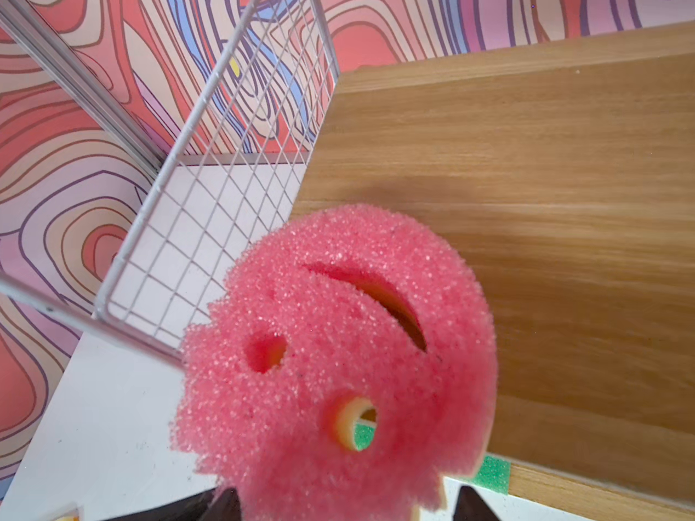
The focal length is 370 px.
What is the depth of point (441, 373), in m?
0.104
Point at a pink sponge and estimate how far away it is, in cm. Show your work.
Location: (353, 321)
Edge pixels: (221, 483), (470, 271)
Size in pixels = √((470 - 221)² + (483 - 271)²) = 327 px
Real size ≈ 9.4 cm
Depth = focal length · real size / size in pixels = 370 · 9.4 / 327 = 10.6 cm
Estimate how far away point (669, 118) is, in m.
0.148
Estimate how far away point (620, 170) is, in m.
0.146
